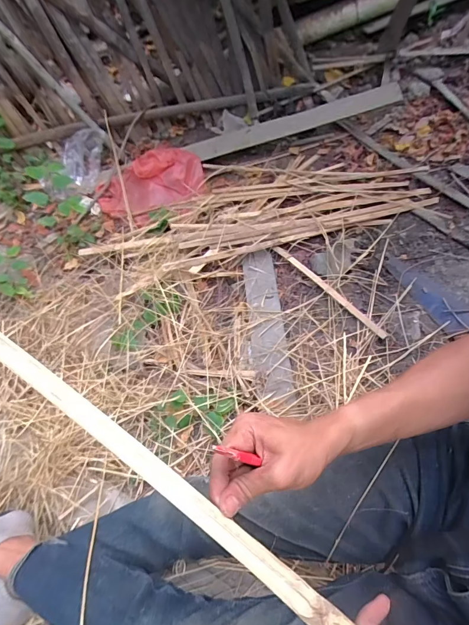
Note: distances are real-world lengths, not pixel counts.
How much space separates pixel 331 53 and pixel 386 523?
170.0cm

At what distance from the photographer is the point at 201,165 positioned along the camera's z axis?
4.400 ft

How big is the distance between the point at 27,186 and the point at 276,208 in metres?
0.93

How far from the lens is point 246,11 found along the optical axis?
1198 mm

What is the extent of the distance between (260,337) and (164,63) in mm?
1122

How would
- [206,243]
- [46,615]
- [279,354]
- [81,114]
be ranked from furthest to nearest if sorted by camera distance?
[81,114] > [206,243] > [279,354] > [46,615]

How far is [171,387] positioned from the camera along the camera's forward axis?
2.953 ft

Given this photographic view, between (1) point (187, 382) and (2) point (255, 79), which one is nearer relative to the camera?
(1) point (187, 382)

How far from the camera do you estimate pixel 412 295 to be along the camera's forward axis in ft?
2.96

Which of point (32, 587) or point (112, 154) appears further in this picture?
point (112, 154)

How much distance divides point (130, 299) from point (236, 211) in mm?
433

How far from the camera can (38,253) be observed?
128.9 cm

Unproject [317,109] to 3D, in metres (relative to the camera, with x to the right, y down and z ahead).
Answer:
(0.316, -0.729, 1.396)

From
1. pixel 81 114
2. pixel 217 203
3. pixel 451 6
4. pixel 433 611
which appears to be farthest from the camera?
pixel 451 6

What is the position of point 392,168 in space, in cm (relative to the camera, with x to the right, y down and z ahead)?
(55.0, -48.0, 124.0)

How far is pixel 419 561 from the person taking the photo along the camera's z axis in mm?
346

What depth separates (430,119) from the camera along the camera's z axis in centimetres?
135.4

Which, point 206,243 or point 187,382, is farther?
point 206,243

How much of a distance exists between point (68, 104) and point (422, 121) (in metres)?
1.26

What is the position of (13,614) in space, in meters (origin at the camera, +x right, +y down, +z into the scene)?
(-0.406, 0.561, 0.606)

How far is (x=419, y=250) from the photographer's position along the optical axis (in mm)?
1009

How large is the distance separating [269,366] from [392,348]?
0.31 m

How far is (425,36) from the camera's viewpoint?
5.090 ft
